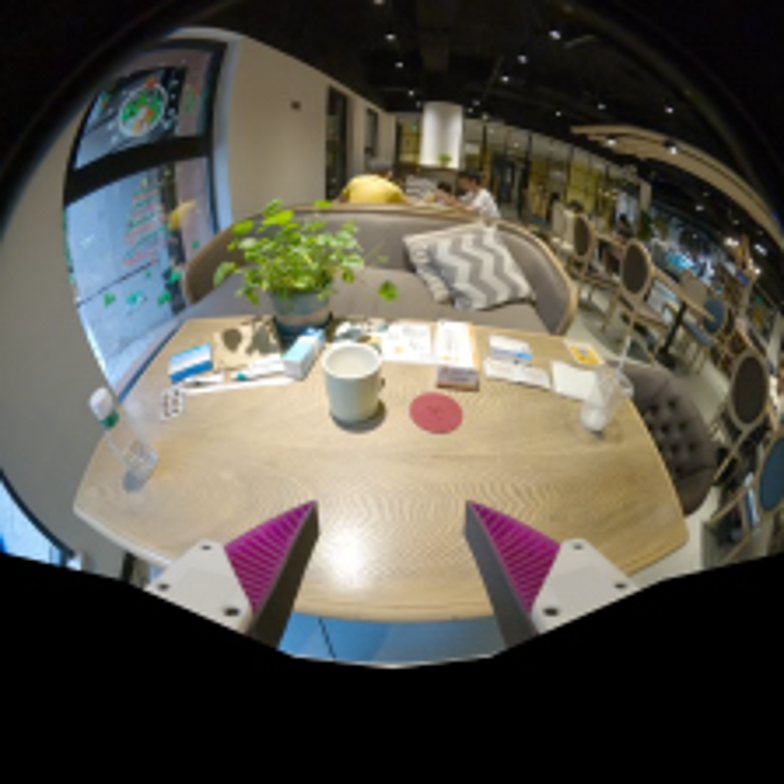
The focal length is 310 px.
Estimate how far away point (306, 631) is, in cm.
71.4
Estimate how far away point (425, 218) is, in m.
1.382
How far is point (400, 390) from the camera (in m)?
0.542
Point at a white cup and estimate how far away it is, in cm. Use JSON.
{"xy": [355, 383], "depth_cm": 41.6}
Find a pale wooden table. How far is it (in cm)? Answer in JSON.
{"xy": [351, 491], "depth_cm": 39.1}
